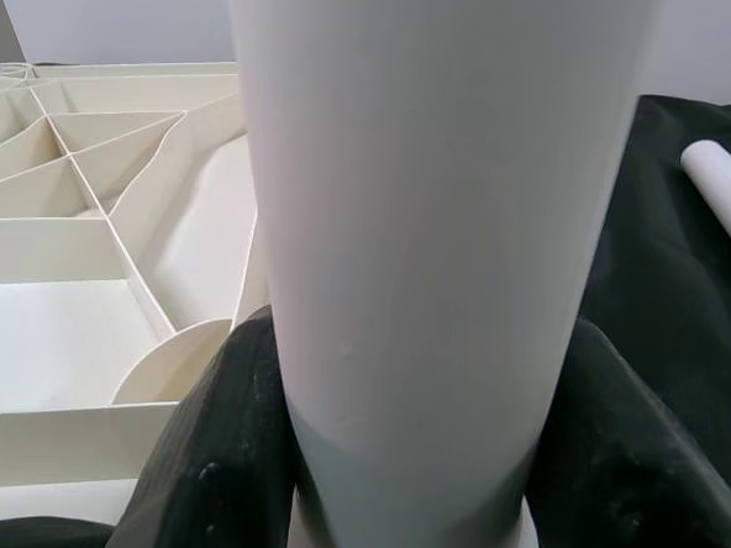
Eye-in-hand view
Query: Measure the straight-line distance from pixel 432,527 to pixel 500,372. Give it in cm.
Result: 2.4 cm
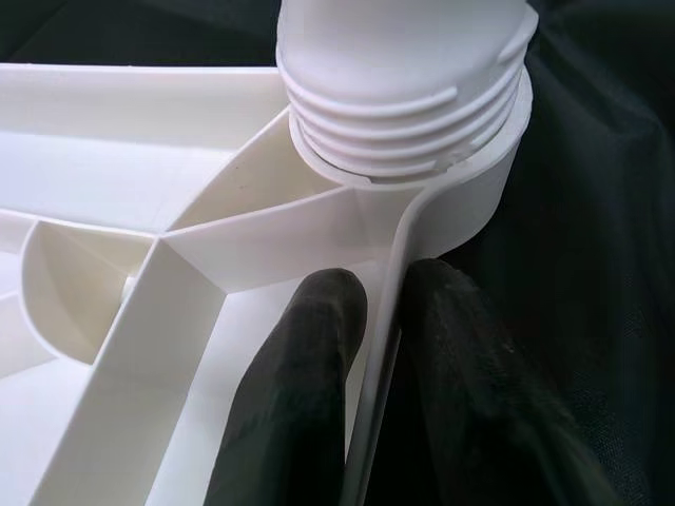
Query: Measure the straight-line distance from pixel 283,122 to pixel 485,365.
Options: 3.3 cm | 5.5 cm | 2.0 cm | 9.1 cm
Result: 9.1 cm
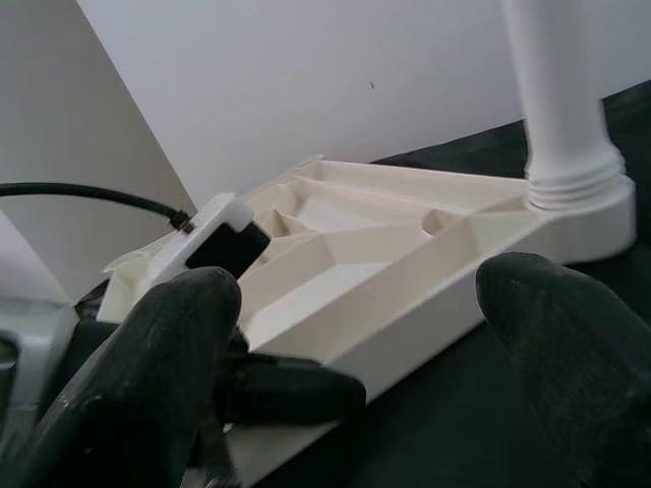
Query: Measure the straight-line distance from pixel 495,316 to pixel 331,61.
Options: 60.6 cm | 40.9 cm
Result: 60.6 cm
